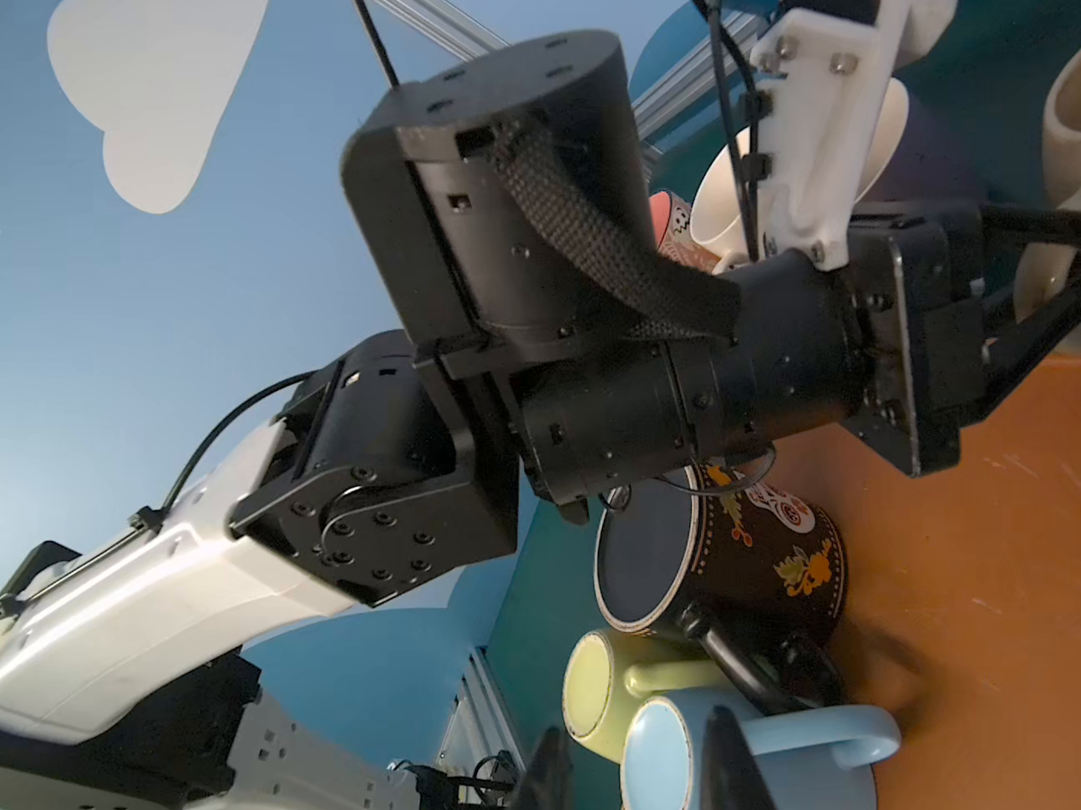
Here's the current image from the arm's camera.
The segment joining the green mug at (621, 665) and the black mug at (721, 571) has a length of 3.3 inches.
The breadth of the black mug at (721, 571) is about 5.6 inches.
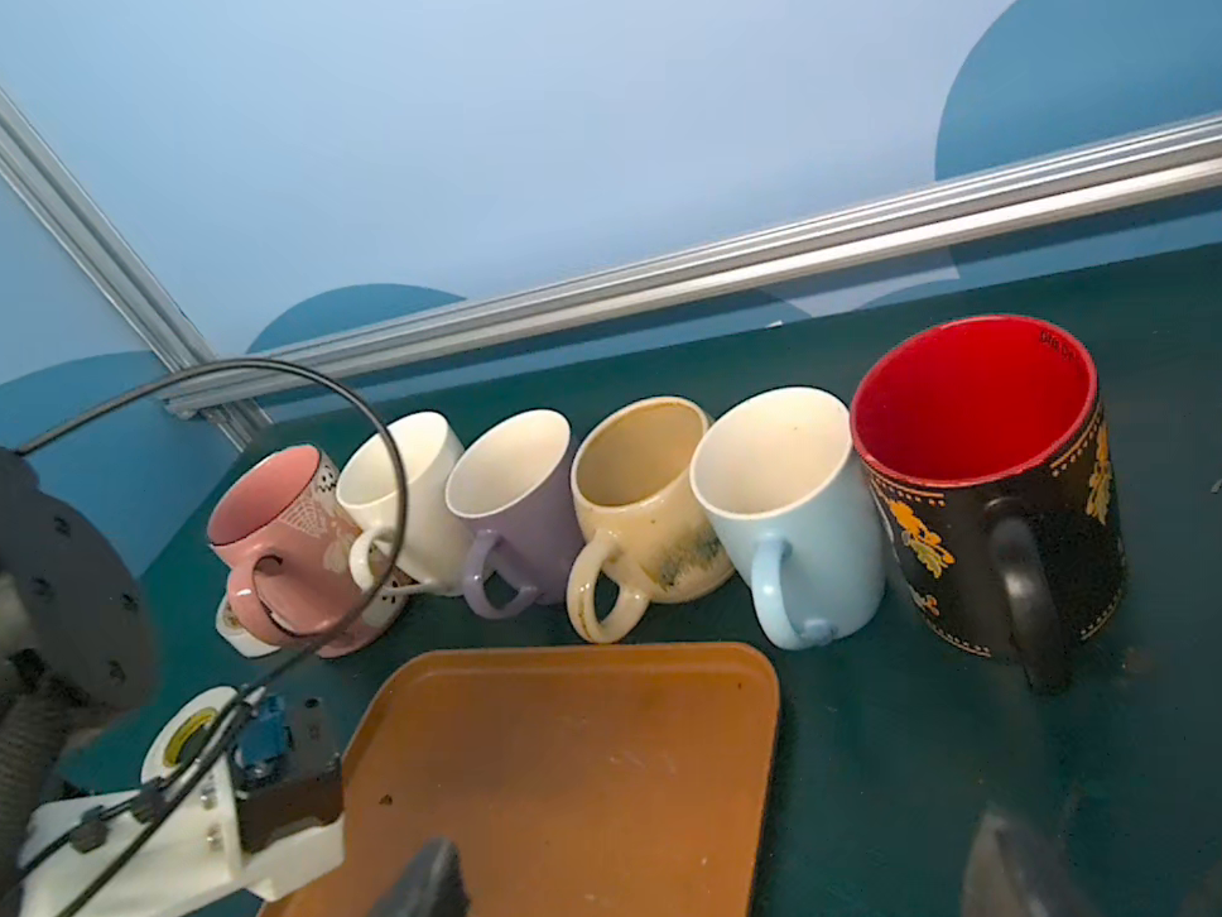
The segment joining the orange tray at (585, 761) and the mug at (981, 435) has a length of 10.1 inches.
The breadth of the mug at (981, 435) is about 3.7 inches.
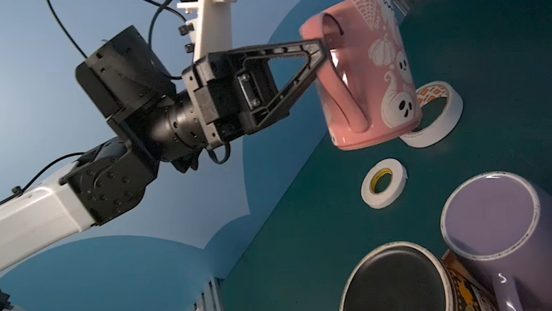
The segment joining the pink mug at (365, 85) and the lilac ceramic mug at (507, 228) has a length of 5.7 inches.
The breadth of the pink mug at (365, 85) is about 3.0 inches.
